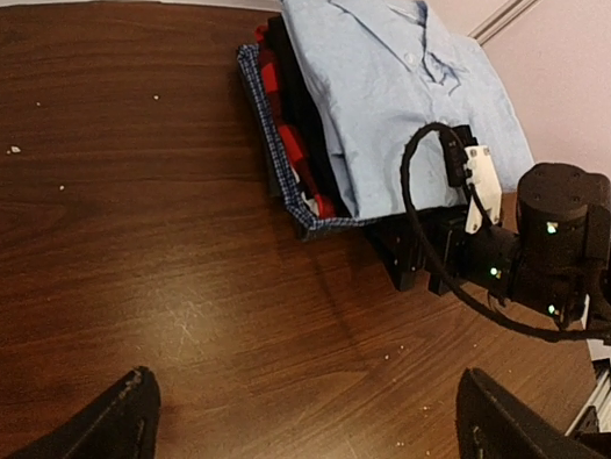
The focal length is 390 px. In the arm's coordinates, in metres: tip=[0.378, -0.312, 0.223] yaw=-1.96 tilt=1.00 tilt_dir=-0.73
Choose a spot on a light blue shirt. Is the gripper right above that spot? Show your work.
Light blue shirt: pixel (399, 99)
Where the gripper would land: (176, 381)
Gap right in the picture ≈ 0.130 m
Gap up in the picture ≈ 0.220 m
Picture right, in the arm's axes = (cos(yaw), sin(yaw)) = (cos(-1.96), sin(-1.96)) = (-0.379, -0.925)
Picture up, in the arm's axes = (-sin(yaw), cos(yaw)) = (0.925, -0.379)
Move = gap right · picture right + gap up · picture up = 0.130 · (-0.379, -0.925) + 0.220 · (0.925, -0.379) = (0.154, -0.204) m
Goal = tip + move = (0.378, -0.312) + (0.154, -0.204) = (0.532, -0.516) m
Length of the move = √(0.154² + (-0.204)²) = 0.256 m
Lined up (within 0.02 m)? 0.256 ≥ 0.02, so no
